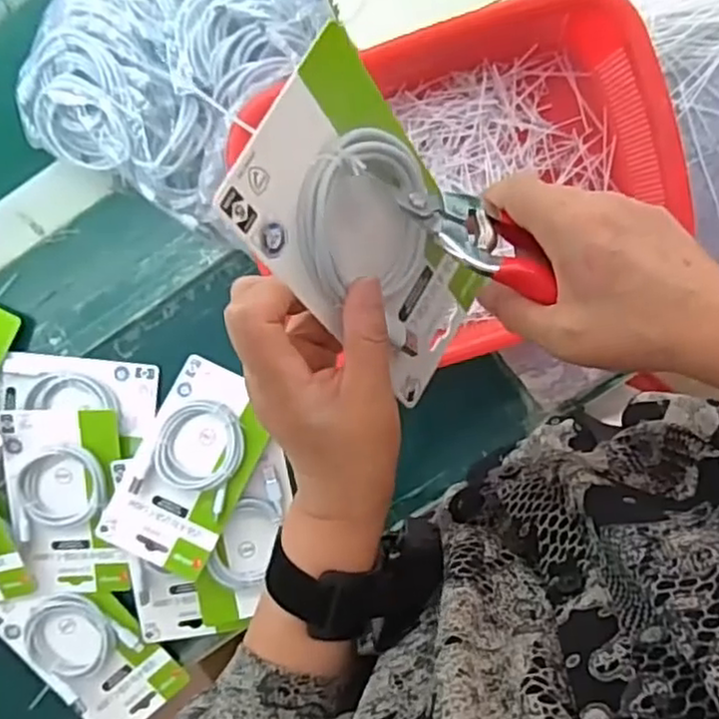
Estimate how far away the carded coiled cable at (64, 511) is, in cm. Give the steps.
Endpoints: (58, 408), (71, 590)
Actual size ≈ 16.6 cm
Size in the image = √((71 − 58)² + (590 − 408)²) = 182 px
Focal length ≈ 700 px
Depth = focal length × actual size / size in the image = 700 × 16.6 / 182 = 63.8 cm
